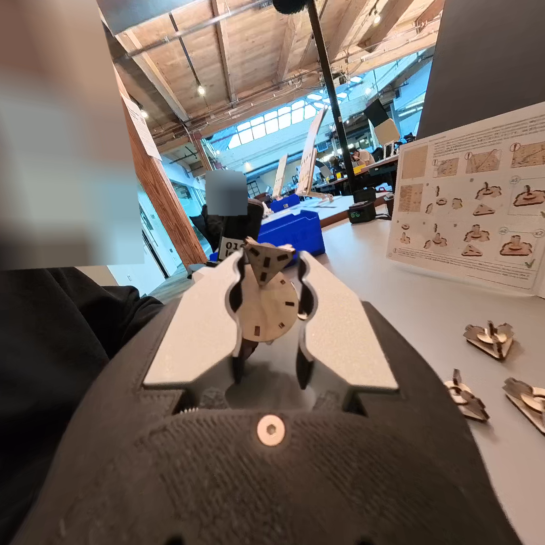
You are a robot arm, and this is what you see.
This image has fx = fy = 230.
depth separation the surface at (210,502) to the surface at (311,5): 130 cm.
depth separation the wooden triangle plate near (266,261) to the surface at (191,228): 191 cm.
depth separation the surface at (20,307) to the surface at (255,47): 401 cm.
